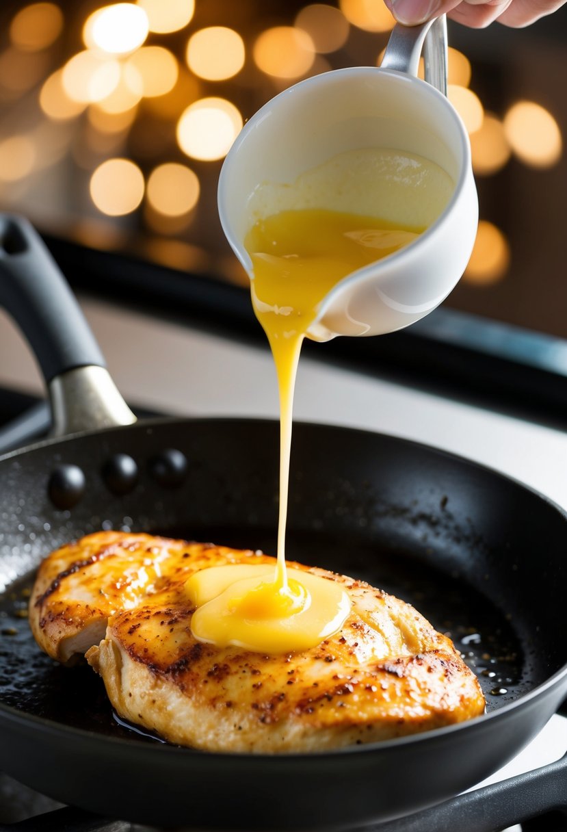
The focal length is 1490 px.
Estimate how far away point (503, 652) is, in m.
0.599
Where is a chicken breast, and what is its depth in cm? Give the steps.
Location: (239, 681)
Edge pixels: (30, 605), (482, 711)
Apparent size = √((482 - 30)² + (711 - 605)²) = 464 px
Actual size ≈ 16.7 cm
Distance from the camera = focal length · actual size / apparent size = 1490 · 16.7 / 464 = 53.6 cm
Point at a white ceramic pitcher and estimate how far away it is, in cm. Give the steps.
Location: (363, 126)
Edge pixels: (355, 68), (381, 333)
Apparent size = √((381 - 355)² + (333 - 68)²) = 266 px
Actual size ≈ 9.9 cm
Distance from the camera = focal length · actual size / apparent size = 1490 · 9.9 / 266 = 55.5 cm
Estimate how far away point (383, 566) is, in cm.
66.2
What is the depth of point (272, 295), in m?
0.550
